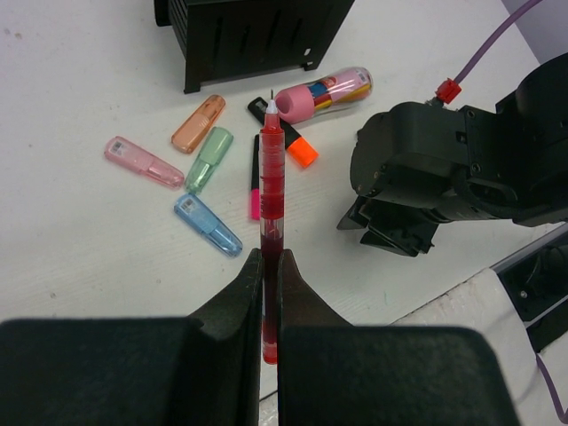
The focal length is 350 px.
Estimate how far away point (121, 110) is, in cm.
38.4
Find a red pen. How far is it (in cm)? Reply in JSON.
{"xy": [272, 150], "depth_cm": 12.3}
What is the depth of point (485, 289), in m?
0.449
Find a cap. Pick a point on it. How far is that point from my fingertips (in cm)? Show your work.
Where the fingertips would meet: pixel (270, 272), depth ≈ 14.8 cm
Cap: pixel (300, 150), depth ≈ 41.8 cm
Ahead = object depth − fingertip depth = 41.8 − 14.8 = 27.0 cm
Right of the fingertips ≈ 2.1 cm
Down from the fingertips ≈ -10.3 cm
Distance = √(ahead² + right² + down²) = √(27.0² + 2.1² + (-10.3)²) = 29.0 cm
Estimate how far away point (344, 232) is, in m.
0.421
